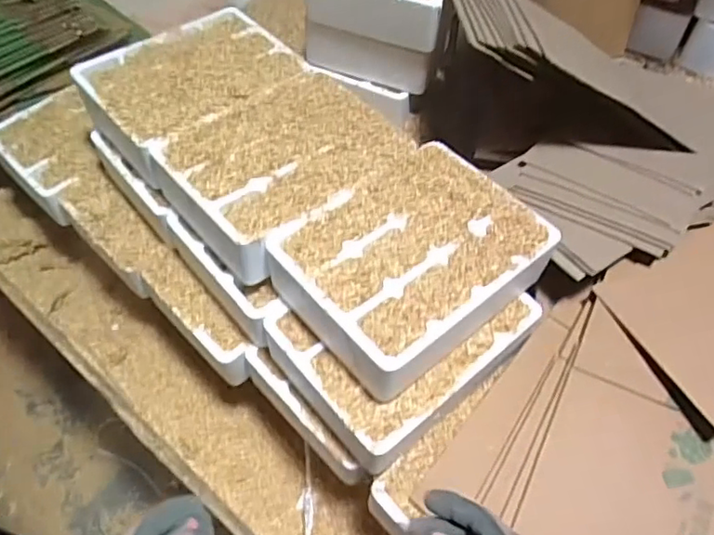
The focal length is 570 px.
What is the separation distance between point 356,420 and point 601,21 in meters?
0.61

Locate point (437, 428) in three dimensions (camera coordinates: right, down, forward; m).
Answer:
(0.084, 0.169, 0.595)

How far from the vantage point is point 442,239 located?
0.56 m

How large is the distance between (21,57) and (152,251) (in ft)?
1.29

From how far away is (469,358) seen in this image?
0.56 metres

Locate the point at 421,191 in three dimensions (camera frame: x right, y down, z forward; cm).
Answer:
(6.8, -7.9, 59.3)

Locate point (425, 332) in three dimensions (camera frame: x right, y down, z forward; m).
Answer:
(0.060, 0.056, 0.494)

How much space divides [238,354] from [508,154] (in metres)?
0.41

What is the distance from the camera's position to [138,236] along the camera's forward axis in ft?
2.37

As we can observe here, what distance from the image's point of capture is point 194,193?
0.57 metres

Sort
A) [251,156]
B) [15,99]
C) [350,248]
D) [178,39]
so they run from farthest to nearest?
[15,99] > [178,39] > [251,156] > [350,248]

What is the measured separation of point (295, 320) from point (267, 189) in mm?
140

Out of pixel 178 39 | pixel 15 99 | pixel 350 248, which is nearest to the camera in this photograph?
pixel 350 248

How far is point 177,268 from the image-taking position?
0.70 meters

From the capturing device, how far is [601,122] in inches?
25.72

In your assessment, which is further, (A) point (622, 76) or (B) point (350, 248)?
(A) point (622, 76)

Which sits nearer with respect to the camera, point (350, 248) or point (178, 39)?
point (350, 248)

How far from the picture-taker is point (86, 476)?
1.35 metres

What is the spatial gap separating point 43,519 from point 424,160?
3.980 feet

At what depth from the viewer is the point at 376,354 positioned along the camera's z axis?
1.577 ft

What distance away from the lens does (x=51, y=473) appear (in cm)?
133.4

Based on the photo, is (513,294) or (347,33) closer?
(513,294)

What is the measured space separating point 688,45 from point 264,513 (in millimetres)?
896
